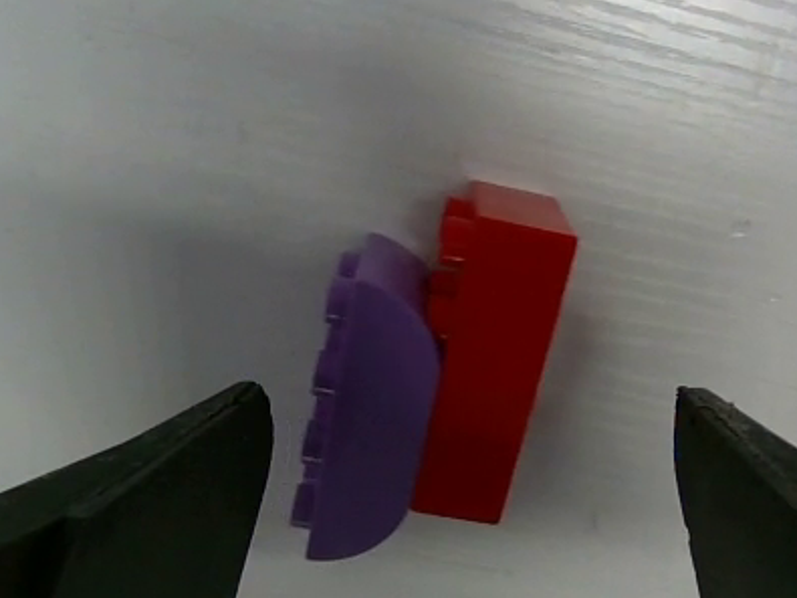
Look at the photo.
1. In terms of width, is the purple rounded brick at x=366, y=405 larger than 0.04 m? Return a boolean.
false
2. Compared with the red brick at x=495, y=352, is the purple rounded brick at x=366, y=405 on the right or the left in the picture?
left
